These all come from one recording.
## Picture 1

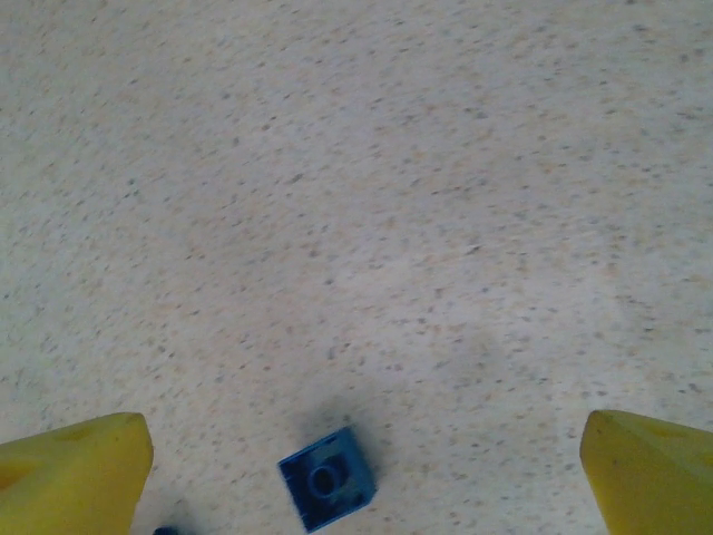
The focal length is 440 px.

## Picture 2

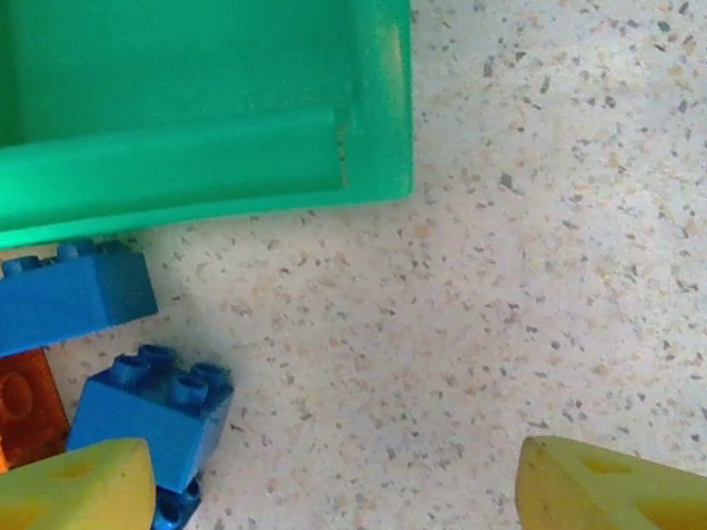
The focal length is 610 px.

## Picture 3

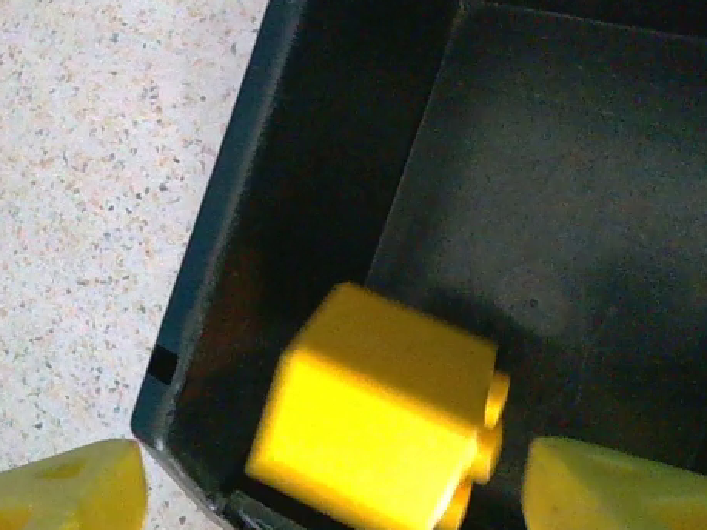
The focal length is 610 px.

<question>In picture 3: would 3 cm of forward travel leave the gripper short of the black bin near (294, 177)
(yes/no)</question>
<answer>Yes</answer>
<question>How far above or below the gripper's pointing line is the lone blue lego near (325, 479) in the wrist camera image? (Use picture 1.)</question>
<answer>I'd say 9.4 cm down.</answer>
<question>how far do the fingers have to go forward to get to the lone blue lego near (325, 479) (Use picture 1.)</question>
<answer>Around 6.3 cm forward.</answer>
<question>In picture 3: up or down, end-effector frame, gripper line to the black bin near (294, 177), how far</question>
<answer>Move 2.7 cm up.</answer>
